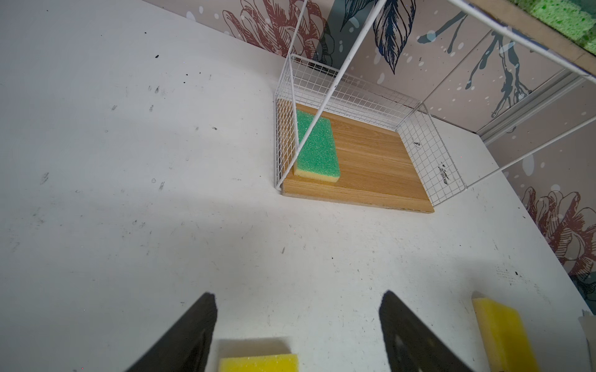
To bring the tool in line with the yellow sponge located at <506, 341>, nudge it right.
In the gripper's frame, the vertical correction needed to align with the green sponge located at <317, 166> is 2.8 centimetres down.
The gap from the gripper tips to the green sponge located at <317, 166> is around 22.1 centimetres.
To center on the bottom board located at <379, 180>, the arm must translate right.
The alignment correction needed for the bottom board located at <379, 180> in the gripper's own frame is 15.0 centimetres right and 7.6 centimetres down.
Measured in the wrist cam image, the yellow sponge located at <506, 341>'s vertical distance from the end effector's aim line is 22.7 centimetres down.
